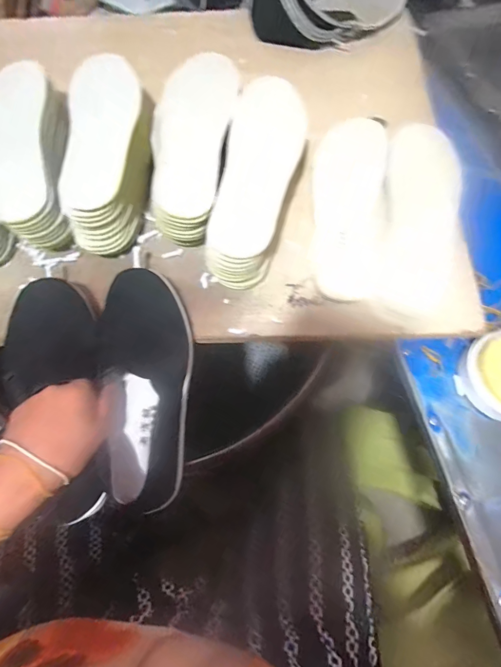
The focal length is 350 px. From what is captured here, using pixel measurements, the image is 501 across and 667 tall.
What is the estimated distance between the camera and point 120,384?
0.38 metres

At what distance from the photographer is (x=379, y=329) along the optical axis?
16.35 inches

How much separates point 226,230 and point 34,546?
335 mm

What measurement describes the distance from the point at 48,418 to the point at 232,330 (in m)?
0.20

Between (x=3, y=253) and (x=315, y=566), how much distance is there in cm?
51.5

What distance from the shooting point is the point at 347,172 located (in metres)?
0.43

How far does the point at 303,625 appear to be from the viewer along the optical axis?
0.33 meters

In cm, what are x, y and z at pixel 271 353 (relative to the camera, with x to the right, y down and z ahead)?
(6.1, 5.7, 101.3)

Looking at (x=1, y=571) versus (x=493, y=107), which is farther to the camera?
(x=493, y=107)

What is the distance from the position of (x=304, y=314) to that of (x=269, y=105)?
0.866 ft

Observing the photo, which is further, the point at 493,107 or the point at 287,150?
the point at 493,107

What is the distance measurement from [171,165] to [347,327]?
278 millimetres

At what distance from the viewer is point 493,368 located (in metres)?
0.38

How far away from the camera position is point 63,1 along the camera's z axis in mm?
719

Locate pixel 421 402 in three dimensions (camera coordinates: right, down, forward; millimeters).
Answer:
(199, 81, 410)

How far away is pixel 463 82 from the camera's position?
1.844 ft

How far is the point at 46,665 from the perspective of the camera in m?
0.20

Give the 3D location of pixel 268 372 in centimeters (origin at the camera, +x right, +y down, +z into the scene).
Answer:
(5.1, 11.1, 100.5)

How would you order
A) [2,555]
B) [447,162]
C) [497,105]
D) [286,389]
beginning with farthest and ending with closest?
[286,389]
[497,105]
[447,162]
[2,555]

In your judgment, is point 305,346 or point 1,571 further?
point 305,346

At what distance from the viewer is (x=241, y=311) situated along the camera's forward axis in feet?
1.36

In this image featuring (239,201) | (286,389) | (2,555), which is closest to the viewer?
(2,555)

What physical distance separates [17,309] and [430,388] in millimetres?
473
